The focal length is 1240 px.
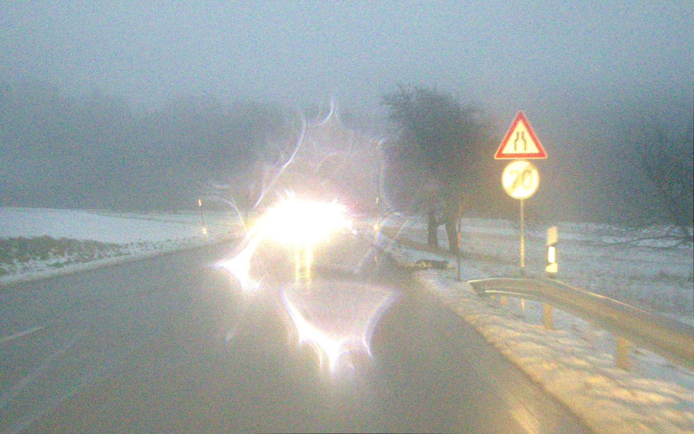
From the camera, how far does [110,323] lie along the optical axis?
1554 centimetres

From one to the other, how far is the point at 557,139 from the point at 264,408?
1055 centimetres

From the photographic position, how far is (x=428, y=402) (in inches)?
368

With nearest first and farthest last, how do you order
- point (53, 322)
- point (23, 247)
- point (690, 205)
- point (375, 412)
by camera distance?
point (375, 412), point (53, 322), point (23, 247), point (690, 205)

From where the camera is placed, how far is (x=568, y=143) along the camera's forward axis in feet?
60.6

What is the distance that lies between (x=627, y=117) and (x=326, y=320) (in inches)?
228

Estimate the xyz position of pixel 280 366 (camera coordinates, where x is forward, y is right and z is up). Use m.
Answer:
(11.28, -0.59, -1.40)

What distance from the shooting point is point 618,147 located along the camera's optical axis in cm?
1834

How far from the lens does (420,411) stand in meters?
9.05

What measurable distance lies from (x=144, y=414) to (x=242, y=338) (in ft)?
15.2

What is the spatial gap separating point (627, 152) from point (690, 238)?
2806 cm

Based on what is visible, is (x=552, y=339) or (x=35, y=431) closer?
(x=35, y=431)

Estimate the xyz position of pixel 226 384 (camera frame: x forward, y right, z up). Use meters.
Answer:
(10.31, -0.98, -1.42)

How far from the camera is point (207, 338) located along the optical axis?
544 inches

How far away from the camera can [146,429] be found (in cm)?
828

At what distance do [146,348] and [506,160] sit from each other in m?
7.98

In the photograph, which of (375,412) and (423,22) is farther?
(423,22)

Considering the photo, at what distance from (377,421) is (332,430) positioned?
481mm

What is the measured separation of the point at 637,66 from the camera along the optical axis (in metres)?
18.2

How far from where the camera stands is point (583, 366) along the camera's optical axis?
1085cm

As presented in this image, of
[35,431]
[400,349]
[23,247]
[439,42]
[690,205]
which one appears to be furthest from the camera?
[690,205]

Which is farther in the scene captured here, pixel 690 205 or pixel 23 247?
pixel 690 205

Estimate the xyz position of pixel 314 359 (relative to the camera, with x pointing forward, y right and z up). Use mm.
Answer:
(11820, -289, -1394)
